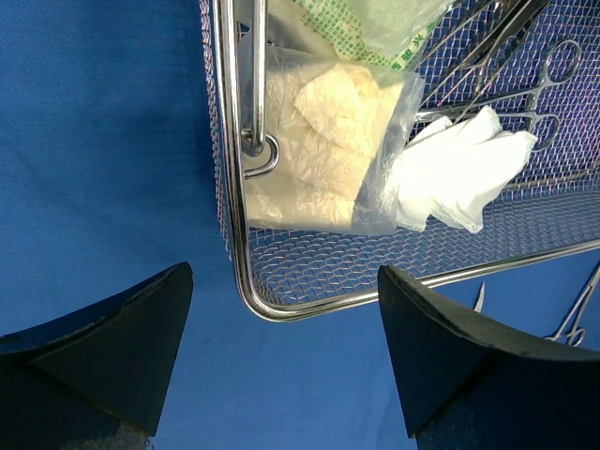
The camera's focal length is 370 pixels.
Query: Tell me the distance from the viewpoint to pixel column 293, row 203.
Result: ~18.1 cm.
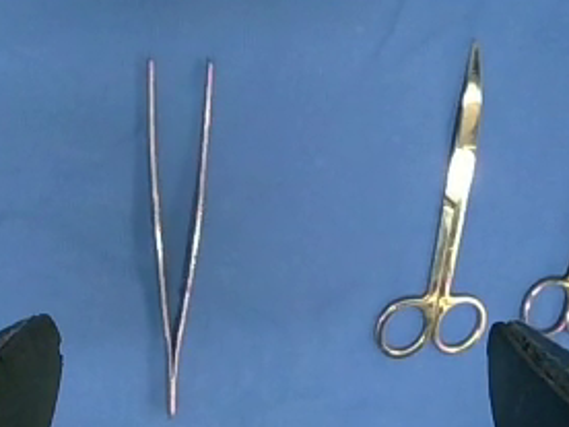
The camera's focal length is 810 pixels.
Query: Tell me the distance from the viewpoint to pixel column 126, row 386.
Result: ~31.4 cm.
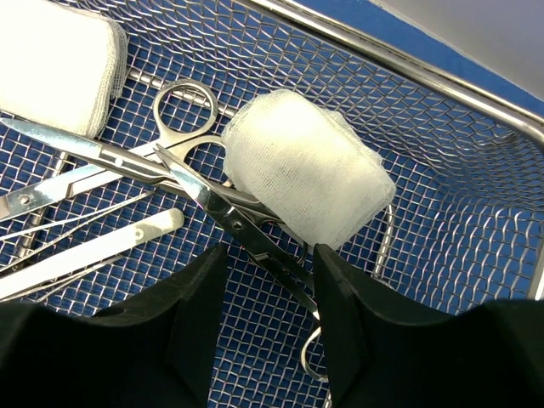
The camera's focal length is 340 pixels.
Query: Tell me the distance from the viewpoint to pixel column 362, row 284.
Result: ~9.3 cm.
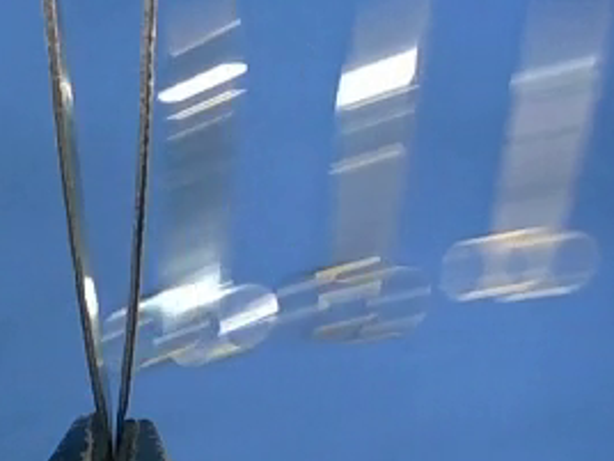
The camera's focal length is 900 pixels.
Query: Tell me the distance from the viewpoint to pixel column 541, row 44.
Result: ~40.8 cm.
